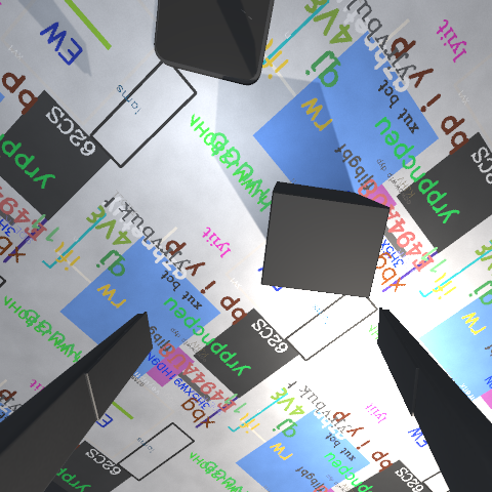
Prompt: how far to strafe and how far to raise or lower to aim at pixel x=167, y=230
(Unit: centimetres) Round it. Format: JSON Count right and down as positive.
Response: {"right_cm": -9, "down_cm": -1}

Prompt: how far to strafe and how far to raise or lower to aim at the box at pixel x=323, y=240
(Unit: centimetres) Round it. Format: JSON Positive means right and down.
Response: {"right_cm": 3, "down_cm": -2}

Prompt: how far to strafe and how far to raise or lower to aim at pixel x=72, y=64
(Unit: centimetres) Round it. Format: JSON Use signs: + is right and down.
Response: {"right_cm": -15, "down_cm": -13}

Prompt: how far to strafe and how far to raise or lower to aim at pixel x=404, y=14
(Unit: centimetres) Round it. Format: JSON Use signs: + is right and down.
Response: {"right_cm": 9, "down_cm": -16}

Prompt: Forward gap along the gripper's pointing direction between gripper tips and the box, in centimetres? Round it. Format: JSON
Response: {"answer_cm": 5}

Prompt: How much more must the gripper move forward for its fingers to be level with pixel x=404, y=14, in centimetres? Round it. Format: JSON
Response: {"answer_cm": 14}

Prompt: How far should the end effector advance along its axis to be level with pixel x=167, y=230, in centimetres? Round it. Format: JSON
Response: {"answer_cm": 14}

